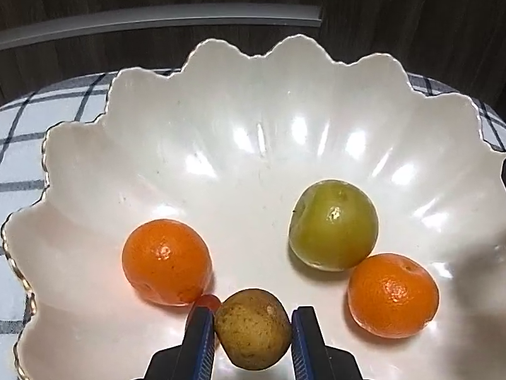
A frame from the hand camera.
Towing the green fruit at (333, 224) and the small brown-yellow fruit at (252, 328) away from the lens together, is the green fruit at (333, 224) the trailing one?
No
If you cropped rows off the top of the photo one at a time, which of the small brown-yellow fruit at (252, 328) or the green fruit at (333, 224) would disappear first?
The green fruit
Seen from behind a backlit sign showing this photo, does the green fruit at (333, 224) appear to the right or left of the small brown-yellow fruit at (252, 328)?
Left
Using pixel coordinates with the origin at the top-left corner, does the small brown-yellow fruit at (252, 328) have a smaller x value than the green fruit at (333, 224)?
Yes
